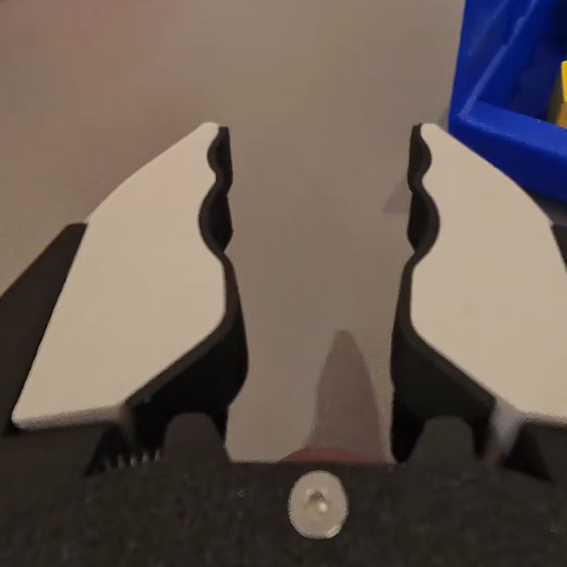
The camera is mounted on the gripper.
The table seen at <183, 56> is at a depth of 30.2 cm.
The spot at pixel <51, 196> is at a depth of 26.6 cm.
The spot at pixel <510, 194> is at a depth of 9.4 cm.
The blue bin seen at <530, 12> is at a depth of 20.5 cm.
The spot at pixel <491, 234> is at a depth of 8.7 cm.
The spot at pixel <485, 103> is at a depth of 18.4 cm.
